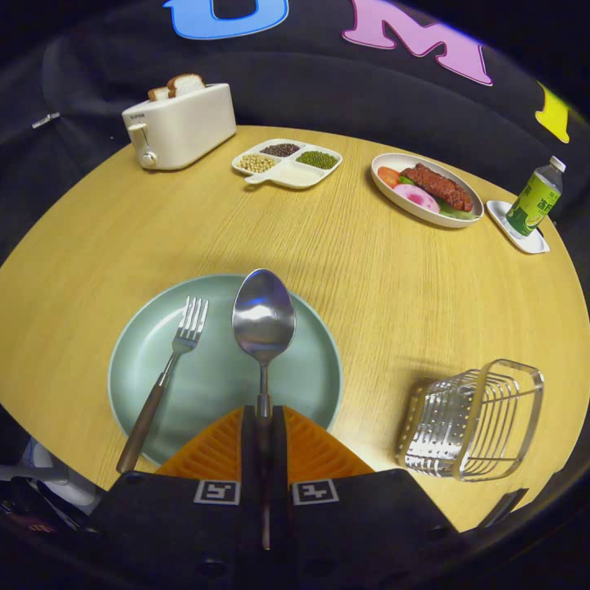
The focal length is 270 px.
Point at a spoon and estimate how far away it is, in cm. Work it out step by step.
Pixel: (264, 315)
Opposite edges: (238, 344), (289, 344)
Apparent size = 289 - 238 = 51 px
Real size: about 3.3 cm
Distance from the camera = focal length * real size / apparent size = 270 * 3.3 / 51 = 17.5 cm
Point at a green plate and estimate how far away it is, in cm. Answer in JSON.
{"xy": [301, 385], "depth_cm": 22.3}
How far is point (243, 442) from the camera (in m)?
0.100
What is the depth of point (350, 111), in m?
0.434
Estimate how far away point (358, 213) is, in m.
0.339
